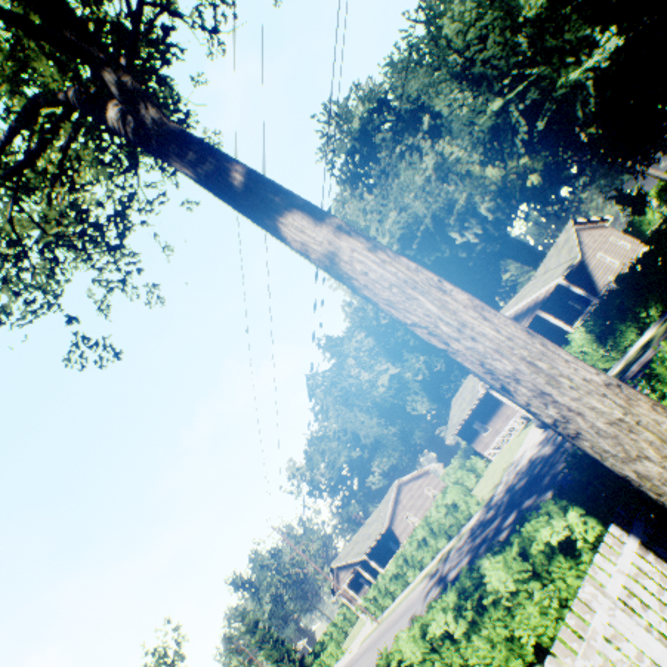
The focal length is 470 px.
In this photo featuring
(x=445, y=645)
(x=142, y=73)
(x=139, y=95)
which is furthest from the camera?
(x=142, y=73)

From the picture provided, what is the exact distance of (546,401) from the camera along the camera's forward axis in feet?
12.9

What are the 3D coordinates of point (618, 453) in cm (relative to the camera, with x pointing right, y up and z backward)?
(221, -95, -372)

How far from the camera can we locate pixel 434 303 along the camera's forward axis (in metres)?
4.41

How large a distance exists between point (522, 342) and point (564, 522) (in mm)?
3694

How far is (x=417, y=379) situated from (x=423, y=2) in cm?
4889

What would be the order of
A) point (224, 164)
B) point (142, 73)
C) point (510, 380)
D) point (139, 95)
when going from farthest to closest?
point (142, 73)
point (139, 95)
point (224, 164)
point (510, 380)

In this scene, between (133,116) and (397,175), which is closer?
(133,116)

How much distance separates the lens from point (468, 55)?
16.0 meters

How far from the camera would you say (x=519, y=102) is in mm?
17687

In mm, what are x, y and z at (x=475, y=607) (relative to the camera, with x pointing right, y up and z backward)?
(2649, -5131, -8502)

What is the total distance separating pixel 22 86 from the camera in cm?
1153

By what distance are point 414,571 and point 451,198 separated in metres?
34.9

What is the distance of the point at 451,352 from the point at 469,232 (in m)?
48.2

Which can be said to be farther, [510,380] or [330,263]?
[330,263]

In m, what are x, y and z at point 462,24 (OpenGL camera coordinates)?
(4.10, 9.85, -16.70)

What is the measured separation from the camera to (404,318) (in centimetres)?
456

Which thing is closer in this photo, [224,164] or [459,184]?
[224,164]

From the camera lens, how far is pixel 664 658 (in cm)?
438

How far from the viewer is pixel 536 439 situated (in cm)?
2874

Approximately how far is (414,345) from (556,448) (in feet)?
132

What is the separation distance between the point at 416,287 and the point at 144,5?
24.2ft

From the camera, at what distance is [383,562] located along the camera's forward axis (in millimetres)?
53172
